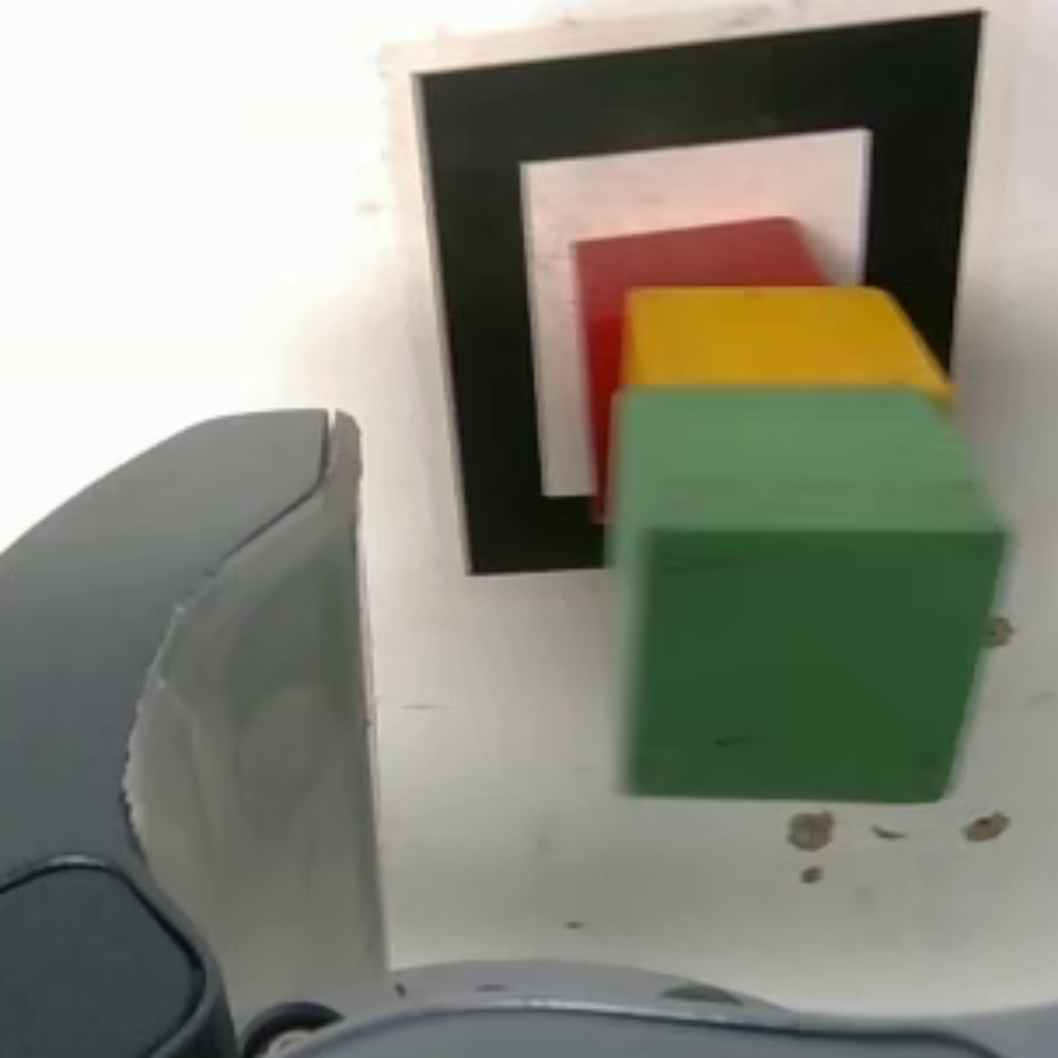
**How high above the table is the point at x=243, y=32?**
approximately 0 cm

